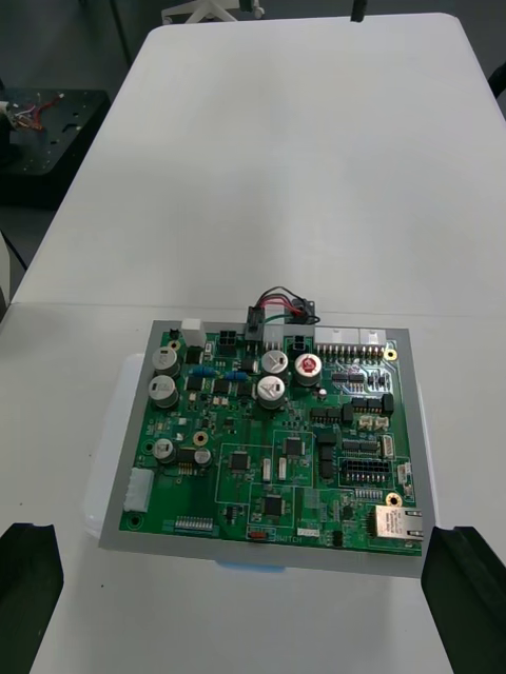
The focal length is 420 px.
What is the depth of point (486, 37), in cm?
258.4
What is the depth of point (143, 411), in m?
0.284
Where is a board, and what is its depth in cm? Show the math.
Pixel: (336, 478)
Edges: (142, 428), (409, 449)
Apparent span = √((409 - 142)² + (449 - 428)²) = 268 px
True span ≈ 17.2 cm
Depth = focal length · true span / apparent span = 420 · 17.2 / 268 = 27.0 cm
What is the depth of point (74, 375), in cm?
46.4
